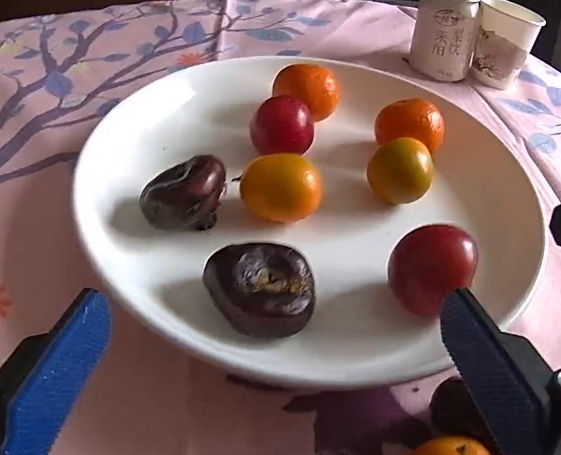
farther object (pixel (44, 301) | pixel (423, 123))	pixel (423, 123)
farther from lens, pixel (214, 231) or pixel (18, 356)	pixel (214, 231)
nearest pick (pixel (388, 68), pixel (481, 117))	pixel (481, 117)
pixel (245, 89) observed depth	29.4 centimeters
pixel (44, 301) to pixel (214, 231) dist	9.3 centimeters
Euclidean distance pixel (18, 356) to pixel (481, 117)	37.0 centimeters
